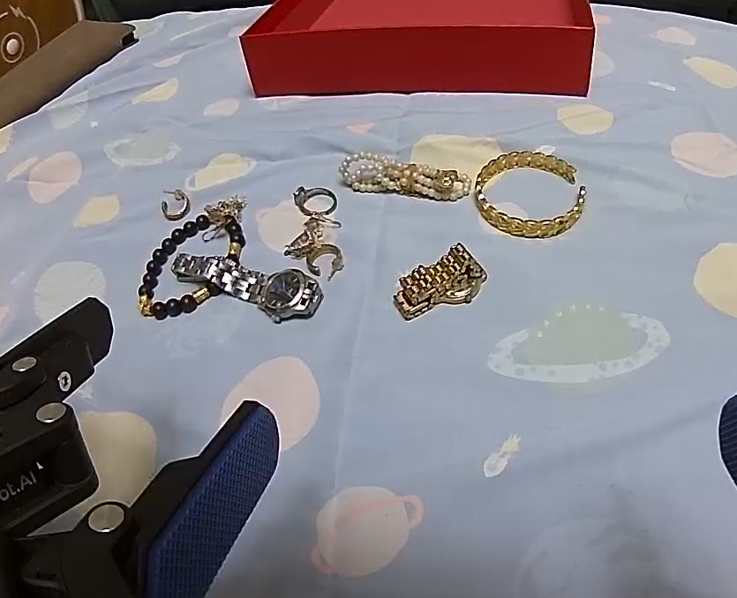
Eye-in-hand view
How far does the camera sit from the brown book located at (x=44, y=71)? In m, please.
0.498

what depth is the gold watch located at (x=441, y=280) at
In m, please.
0.239

What's the distance from my viewpoint to the silver watch located at (x=256, y=287)? In m, please.
0.255

